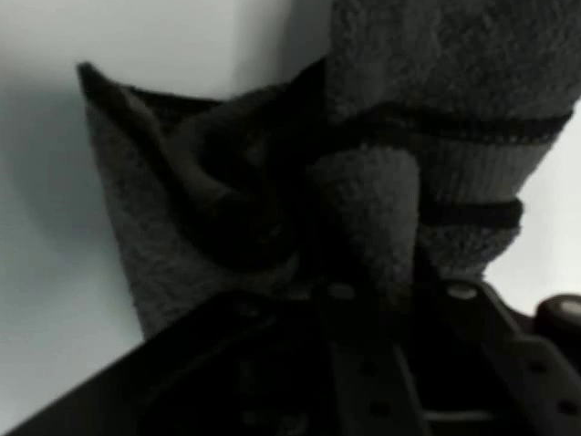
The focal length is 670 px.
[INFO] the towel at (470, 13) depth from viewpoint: 13.9 centimetres.
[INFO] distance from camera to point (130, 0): 16.2 centimetres.
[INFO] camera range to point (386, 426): 8.6 centimetres.
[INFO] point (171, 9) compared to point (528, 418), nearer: Point (528, 418).
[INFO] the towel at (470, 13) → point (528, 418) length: 8.3 centimetres.
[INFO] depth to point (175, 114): 16.1 centimetres.
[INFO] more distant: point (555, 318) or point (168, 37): Point (168, 37).
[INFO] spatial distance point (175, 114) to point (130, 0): 3.1 centimetres.
